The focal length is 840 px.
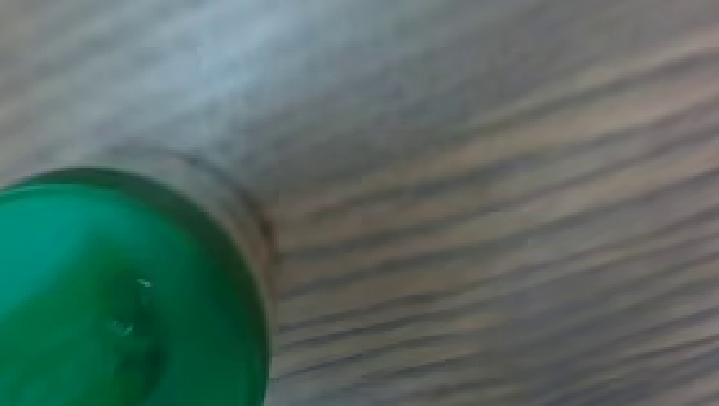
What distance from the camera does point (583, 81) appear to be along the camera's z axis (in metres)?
0.22

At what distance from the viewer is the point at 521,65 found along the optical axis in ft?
0.71

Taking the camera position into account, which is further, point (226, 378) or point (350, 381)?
point (350, 381)

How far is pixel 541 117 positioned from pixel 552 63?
1.3 centimetres

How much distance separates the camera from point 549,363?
22.4 cm

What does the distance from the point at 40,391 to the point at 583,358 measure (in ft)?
0.47

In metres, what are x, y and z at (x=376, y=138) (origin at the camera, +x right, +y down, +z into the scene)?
(0.003, -0.016, 0.215)

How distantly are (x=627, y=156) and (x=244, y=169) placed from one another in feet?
0.31

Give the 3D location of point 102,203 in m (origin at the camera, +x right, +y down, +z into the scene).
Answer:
(-0.039, 0.000, 0.124)

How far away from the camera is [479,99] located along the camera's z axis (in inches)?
8.50

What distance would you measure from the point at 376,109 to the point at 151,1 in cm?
6.3

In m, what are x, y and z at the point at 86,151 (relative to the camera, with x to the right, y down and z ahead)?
(-0.071, -0.013, 0.209)

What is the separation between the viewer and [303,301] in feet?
0.71

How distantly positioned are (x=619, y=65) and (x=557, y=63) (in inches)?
0.57

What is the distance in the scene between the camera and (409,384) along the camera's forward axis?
0.22 meters

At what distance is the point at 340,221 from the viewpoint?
21.6cm

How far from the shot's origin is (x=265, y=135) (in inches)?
8.37

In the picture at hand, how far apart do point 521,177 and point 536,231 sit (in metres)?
0.01

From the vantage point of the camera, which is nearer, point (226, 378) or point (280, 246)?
point (226, 378)

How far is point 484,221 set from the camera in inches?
8.62
